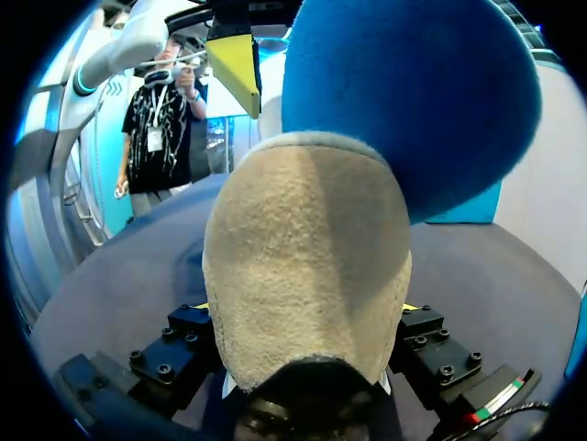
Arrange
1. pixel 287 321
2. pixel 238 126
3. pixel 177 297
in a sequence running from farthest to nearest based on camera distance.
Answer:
pixel 238 126
pixel 177 297
pixel 287 321

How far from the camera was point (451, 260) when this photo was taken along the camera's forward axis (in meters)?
0.219

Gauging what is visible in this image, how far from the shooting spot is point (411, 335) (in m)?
0.063

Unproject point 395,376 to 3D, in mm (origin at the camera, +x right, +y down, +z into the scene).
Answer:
(62, 103, 92)

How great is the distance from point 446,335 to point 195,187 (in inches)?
27.42

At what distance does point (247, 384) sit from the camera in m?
0.050

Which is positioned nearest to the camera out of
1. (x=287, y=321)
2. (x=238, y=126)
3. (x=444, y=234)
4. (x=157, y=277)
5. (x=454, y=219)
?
(x=287, y=321)

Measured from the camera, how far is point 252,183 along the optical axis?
0.173 feet

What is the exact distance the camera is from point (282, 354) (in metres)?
0.047

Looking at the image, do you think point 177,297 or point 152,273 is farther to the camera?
point 152,273

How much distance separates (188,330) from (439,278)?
24.5 cm

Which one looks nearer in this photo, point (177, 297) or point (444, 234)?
point (177, 297)

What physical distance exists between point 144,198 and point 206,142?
142.2 centimetres

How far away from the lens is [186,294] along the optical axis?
0.512 ft

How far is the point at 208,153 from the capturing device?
6.307 ft

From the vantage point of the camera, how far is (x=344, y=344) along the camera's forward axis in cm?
5.0

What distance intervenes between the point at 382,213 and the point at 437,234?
12.87 inches

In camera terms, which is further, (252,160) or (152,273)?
(152,273)

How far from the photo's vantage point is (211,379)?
8.6cm

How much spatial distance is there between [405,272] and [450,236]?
0.329m

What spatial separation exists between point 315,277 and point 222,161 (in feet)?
7.351

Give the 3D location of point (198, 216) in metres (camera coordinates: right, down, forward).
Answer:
(-0.215, -0.019, 0.342)

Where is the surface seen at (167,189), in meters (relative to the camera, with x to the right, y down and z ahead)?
(-0.750, -0.196, 0.833)
